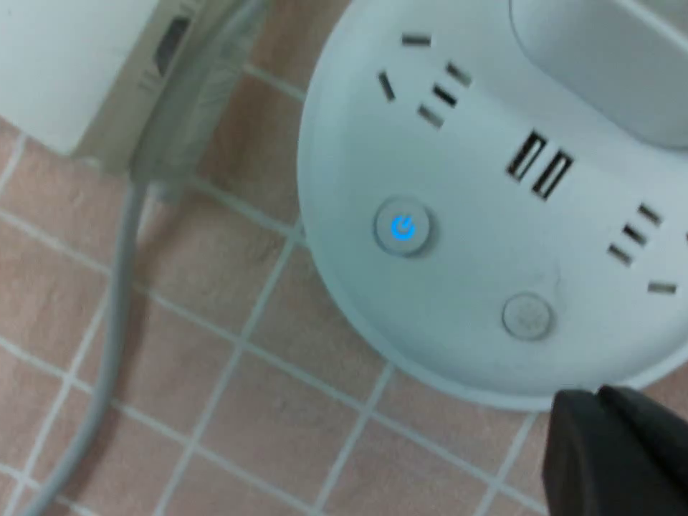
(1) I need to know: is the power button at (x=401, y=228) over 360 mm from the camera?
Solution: no
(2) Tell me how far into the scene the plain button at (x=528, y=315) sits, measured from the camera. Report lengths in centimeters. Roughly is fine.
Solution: About 18 cm.
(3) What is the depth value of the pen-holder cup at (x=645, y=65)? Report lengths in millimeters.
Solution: About 133 mm from the camera.
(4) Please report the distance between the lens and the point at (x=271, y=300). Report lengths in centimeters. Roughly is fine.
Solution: Somewhere near 22 cm.
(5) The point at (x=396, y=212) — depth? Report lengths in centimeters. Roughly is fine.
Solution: Depth: 18 cm.
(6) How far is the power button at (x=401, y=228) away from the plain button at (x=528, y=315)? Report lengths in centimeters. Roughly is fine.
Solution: Close to 4 cm.
